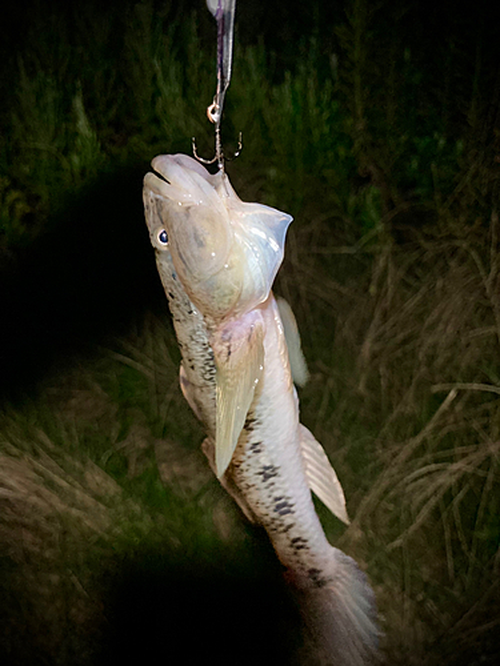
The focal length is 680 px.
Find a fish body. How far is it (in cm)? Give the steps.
Position in the image: (252, 388)
Opposite edges: (172, 156), (348, 664)
Apparent size = √((348 − 172)² + (664 − 156)²) = 538 px
True size ≈ 16.5 cm
Depth = focal length × true size ÷ apparent size = 680 × 16.5 ÷ 538 = 20.9 cm
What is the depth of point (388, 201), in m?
0.290
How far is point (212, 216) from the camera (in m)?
0.184
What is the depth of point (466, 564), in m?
0.287
